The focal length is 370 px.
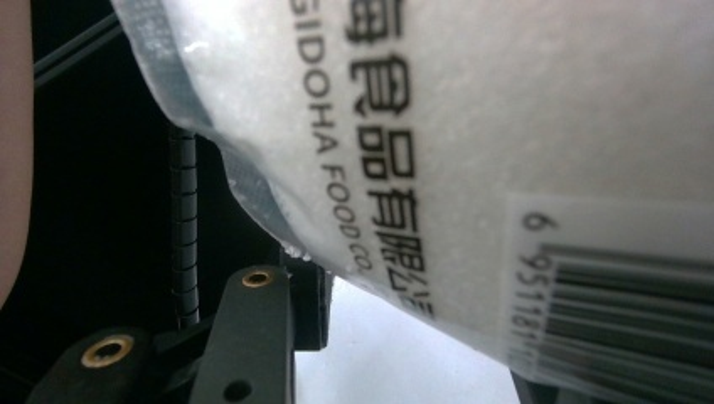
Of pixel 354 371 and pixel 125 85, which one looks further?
pixel 125 85

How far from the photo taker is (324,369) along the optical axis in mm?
278

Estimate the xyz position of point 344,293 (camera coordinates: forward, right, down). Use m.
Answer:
(0.329, -0.011, 0.083)

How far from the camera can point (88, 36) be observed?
2.449ft

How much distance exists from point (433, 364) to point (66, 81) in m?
0.84

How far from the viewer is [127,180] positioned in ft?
2.46

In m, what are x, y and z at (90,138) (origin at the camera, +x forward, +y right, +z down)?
(0.723, -0.530, -0.125)

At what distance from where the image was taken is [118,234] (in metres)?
0.76

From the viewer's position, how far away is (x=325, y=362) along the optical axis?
28.1 centimetres

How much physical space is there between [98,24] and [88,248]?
1.519 ft

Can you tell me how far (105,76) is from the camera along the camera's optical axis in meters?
0.72

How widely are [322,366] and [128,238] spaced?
2.180 feet

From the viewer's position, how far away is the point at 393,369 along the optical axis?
24.8 cm

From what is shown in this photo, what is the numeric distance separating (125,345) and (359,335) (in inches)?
9.33

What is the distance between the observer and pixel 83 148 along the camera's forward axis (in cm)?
72.1

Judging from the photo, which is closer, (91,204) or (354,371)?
(354,371)

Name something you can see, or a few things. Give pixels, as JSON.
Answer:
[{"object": "bag", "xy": [506, 127]}]
